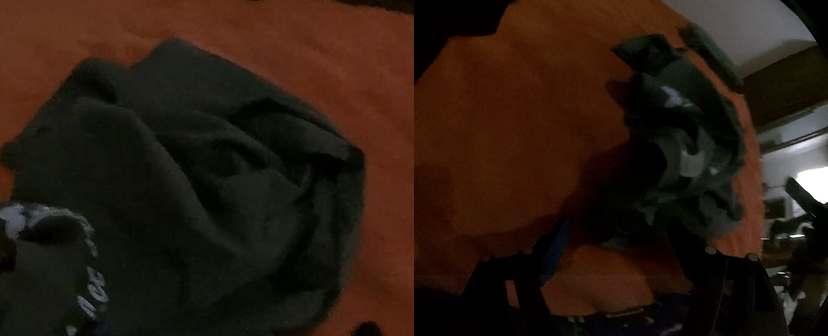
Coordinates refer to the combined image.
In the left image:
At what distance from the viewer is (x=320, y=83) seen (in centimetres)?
34.1

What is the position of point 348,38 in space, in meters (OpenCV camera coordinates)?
(0.146, -0.142, 0.367)

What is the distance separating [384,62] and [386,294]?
0.230 metres

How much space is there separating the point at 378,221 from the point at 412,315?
0.077 m

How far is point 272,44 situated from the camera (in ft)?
1.260

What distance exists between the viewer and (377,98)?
320 millimetres

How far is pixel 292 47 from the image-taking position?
1.228 ft

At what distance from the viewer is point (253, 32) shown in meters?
0.404

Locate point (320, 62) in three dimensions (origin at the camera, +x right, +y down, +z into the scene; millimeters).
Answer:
(110, -108, 355)

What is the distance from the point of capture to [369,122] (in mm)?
309

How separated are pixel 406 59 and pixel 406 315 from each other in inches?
9.91

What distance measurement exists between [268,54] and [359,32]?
0.347ft

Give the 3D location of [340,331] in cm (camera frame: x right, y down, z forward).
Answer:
(9.2, 11.1, 23.1)

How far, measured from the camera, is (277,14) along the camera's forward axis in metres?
0.414

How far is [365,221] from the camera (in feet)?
0.880

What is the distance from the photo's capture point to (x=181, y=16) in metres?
0.465

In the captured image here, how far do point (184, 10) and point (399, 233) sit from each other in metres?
0.381
